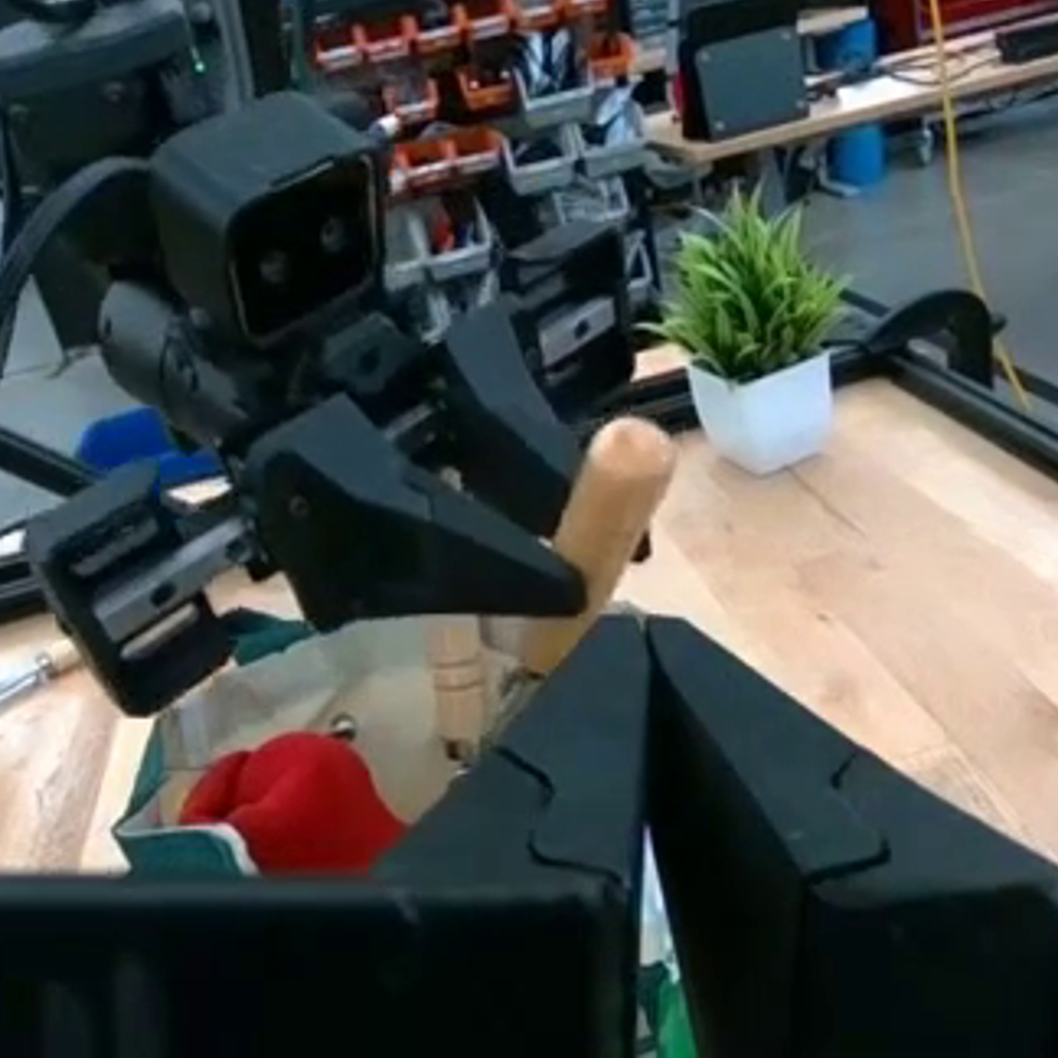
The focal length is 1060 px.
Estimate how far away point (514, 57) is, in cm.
225.5
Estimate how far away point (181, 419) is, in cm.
30.6
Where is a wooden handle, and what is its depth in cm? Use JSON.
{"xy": [625, 481], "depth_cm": 20.1}
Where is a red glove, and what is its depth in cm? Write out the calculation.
Position in the image: (288, 791)
Opposite edges: (184, 803), (383, 803)
Size in pixels = 383 - 184 = 199 px
True size ≈ 5.6 cm
Depth = focal length · true size / size in pixels = 1060 · 5.6 / 199 = 29.8 cm
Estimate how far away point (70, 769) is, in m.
0.55
